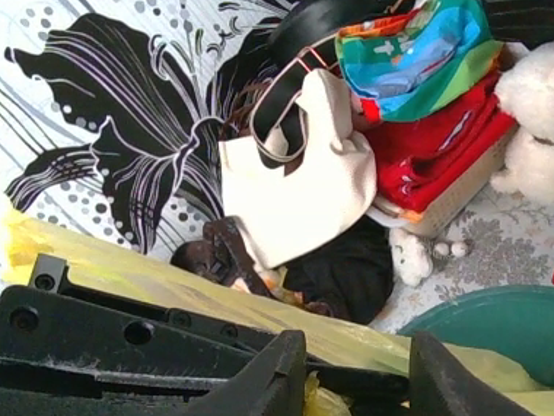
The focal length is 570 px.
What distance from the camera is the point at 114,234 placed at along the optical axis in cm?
88.0

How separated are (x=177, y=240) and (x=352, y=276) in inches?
12.62

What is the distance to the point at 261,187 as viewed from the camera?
87.0cm

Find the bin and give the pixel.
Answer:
[541, 334]

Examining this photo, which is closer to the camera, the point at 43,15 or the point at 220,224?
the point at 43,15

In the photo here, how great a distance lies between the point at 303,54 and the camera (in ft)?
2.573

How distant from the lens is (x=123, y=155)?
2.800 feet

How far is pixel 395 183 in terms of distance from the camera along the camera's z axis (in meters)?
0.716

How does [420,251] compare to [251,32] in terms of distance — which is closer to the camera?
[420,251]

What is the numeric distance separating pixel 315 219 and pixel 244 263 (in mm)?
138

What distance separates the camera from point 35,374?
0.154 metres

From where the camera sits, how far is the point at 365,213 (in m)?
0.788

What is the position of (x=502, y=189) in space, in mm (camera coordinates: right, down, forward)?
(306, -27, 746)

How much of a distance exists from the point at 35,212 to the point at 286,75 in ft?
1.251

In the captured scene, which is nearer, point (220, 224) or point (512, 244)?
point (512, 244)

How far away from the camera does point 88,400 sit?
0.145m

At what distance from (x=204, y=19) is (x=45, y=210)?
13.75 inches

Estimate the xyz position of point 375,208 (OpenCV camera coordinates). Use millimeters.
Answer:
(131, 0, 747)
